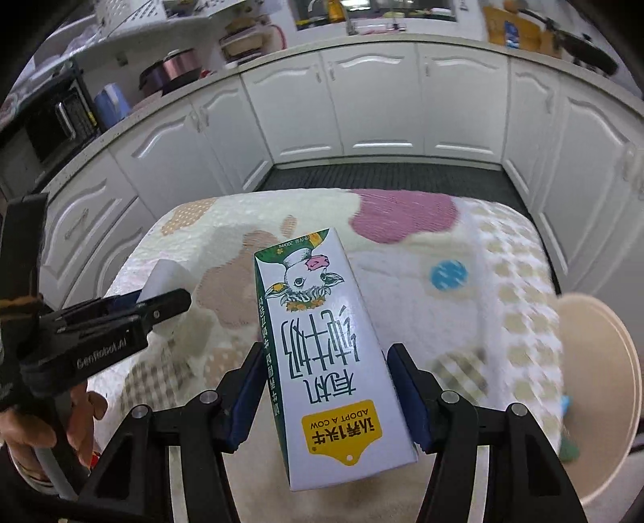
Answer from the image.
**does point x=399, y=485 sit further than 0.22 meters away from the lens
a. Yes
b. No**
b.

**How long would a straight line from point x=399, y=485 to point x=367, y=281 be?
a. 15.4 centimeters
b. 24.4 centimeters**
a.

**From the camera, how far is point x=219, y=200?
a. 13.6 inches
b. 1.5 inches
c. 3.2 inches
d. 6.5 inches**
a.

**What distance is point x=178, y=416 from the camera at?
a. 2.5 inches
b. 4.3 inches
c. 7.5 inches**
a.

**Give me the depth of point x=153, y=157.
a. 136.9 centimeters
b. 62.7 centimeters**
b.

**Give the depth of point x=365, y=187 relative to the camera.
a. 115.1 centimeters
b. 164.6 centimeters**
a.

